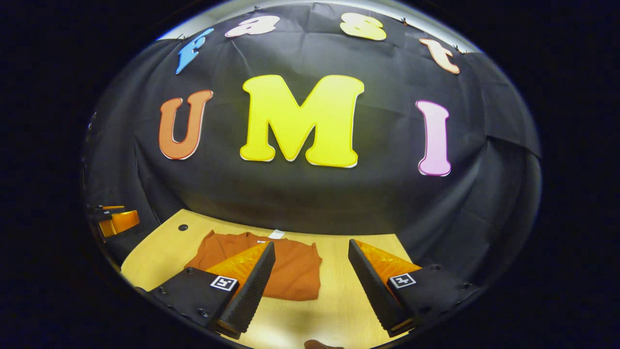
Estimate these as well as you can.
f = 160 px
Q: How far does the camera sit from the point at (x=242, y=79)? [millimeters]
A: 389 mm
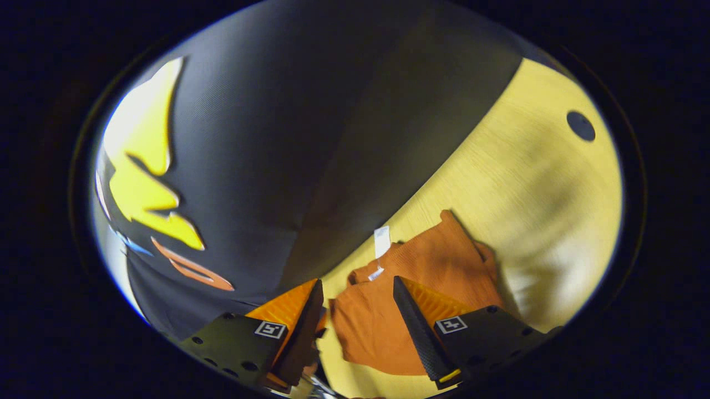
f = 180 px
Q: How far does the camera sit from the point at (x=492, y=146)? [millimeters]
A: 197 mm
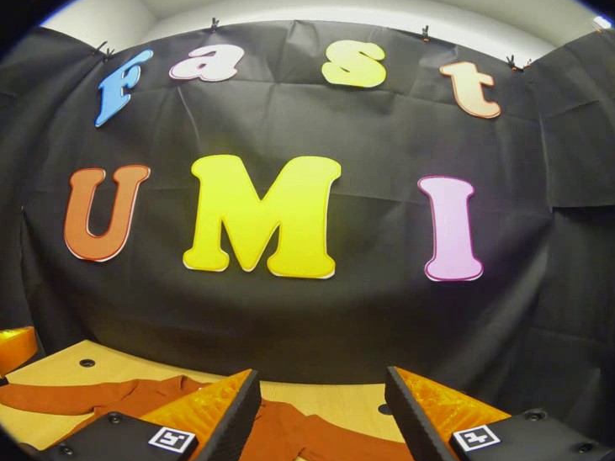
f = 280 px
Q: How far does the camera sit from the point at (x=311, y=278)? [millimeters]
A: 612 mm
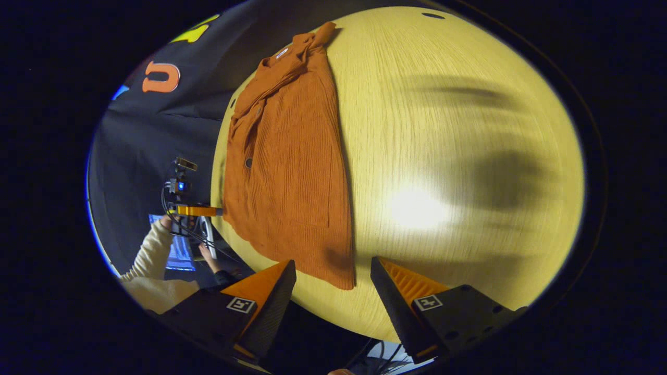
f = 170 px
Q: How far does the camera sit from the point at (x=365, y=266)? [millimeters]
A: 155 mm
